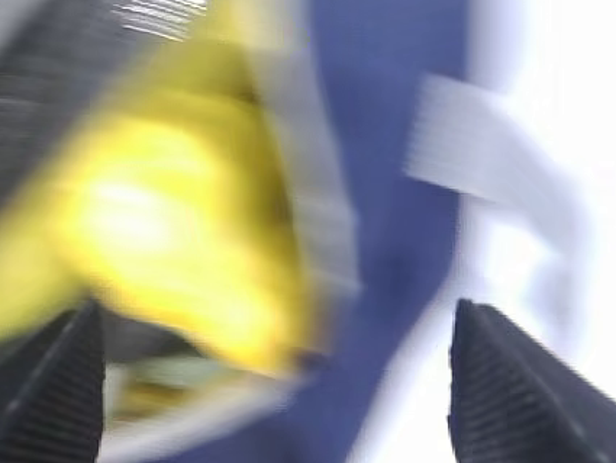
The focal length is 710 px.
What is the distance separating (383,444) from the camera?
31.4 centimetres

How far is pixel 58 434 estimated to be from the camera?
0.325 ft

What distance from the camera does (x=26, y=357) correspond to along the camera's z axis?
9.7 centimetres

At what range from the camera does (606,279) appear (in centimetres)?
30.2

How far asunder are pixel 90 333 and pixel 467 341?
0.059 metres

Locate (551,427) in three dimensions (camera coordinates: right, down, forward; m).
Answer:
(0.028, 0.022, 0.085)

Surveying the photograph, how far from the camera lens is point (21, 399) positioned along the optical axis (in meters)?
0.087

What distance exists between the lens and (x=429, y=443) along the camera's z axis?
0.309 metres

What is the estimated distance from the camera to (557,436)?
83 mm

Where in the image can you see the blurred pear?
(167, 232)

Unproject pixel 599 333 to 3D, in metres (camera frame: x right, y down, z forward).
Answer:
(0.119, 0.041, 0.300)

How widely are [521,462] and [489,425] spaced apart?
10 mm

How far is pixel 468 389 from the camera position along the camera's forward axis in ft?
0.366
